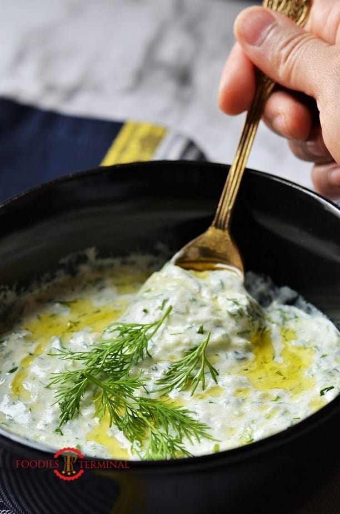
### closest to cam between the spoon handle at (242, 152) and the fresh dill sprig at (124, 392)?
the fresh dill sprig

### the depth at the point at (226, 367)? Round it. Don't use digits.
forty-four centimetres

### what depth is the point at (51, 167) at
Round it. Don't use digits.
sixty-three centimetres

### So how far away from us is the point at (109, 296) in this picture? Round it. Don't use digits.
forty-nine centimetres

